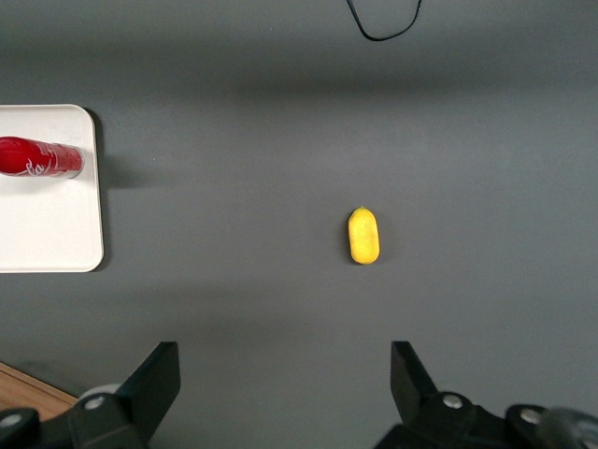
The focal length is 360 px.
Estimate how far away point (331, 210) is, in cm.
57.6
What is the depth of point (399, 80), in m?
0.555
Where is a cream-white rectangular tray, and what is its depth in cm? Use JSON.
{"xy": [50, 220], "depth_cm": 57.8}
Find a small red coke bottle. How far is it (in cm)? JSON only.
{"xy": [23, 156], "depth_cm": 44.1}
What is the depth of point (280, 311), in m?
0.594
